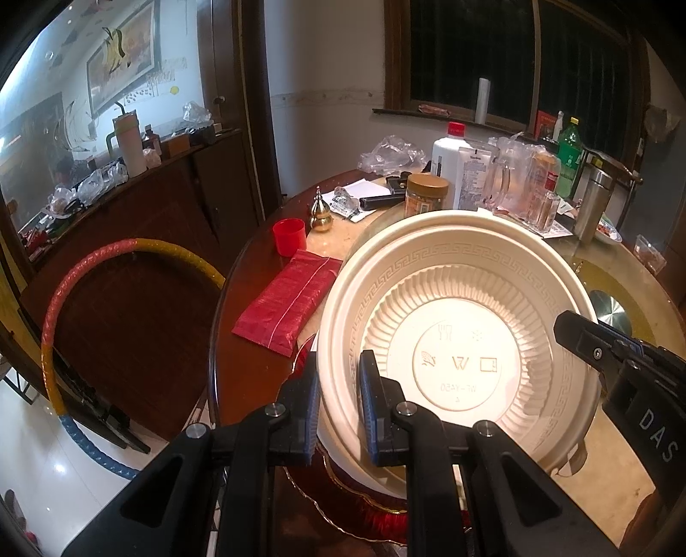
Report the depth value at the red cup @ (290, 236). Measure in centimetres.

Around 40.2 centimeters.

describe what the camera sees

A black gripper is at a pale round plastic bowl over a cluttered table, with a red packet, bottles and a colourful hoop also in view.

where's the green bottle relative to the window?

The green bottle is on the far side of the table, in front of the dark window.

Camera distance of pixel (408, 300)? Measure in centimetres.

Around 15.3 centimeters.

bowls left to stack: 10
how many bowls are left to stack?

10 bowls

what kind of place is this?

It's an indoor room in what looks like a home, with a cluttered round table and a dark wood cabinet.

